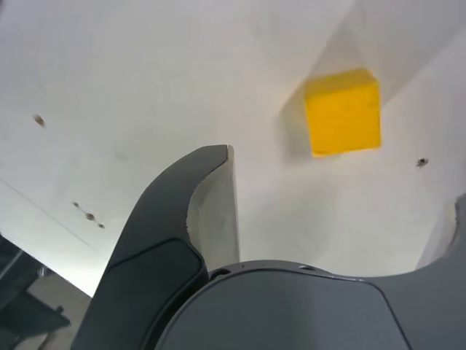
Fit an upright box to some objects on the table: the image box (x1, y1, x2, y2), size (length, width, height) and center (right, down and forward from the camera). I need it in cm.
1. yellow cube: [305, 69, 381, 157]; [3.9, 3.7, 4.2]; [6.8, -4.1, 18.1] cm

